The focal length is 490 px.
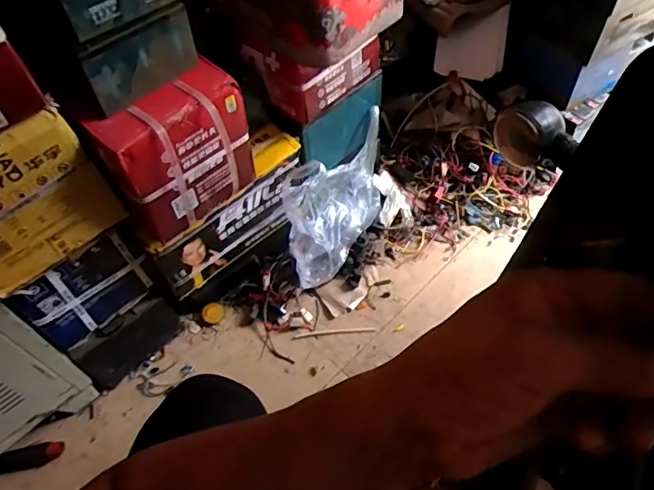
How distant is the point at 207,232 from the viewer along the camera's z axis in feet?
2.860

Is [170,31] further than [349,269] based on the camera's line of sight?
No

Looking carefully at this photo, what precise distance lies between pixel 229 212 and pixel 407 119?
21.08 inches

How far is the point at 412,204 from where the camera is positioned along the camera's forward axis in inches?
44.80

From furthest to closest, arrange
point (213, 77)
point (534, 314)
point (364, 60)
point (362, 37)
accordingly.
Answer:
point (364, 60), point (362, 37), point (213, 77), point (534, 314)

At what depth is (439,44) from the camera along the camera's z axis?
1180 mm

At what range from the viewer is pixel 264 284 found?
100.6cm

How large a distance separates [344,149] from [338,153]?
1.8cm

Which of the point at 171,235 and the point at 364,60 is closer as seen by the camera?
the point at 171,235

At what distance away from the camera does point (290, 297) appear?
1032 millimetres

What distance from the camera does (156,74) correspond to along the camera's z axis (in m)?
0.658

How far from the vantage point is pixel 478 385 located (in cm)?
20.7

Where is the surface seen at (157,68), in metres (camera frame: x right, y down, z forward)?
(-0.217, -0.228, 0.655)

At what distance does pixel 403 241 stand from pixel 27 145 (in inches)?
28.97

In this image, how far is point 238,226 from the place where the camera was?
917 millimetres

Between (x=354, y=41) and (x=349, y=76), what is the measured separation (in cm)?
11.3

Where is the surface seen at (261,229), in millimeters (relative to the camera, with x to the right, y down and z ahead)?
(-125, -29, 970)

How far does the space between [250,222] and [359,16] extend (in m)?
0.409

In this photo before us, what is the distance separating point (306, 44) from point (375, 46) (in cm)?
20.4

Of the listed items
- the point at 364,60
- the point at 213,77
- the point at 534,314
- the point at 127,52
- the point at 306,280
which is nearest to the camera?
the point at 534,314

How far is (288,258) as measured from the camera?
40.98 inches

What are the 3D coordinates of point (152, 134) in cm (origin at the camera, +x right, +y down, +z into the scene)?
(-21.4, -13.6, 62.8)

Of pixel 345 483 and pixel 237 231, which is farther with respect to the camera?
pixel 237 231
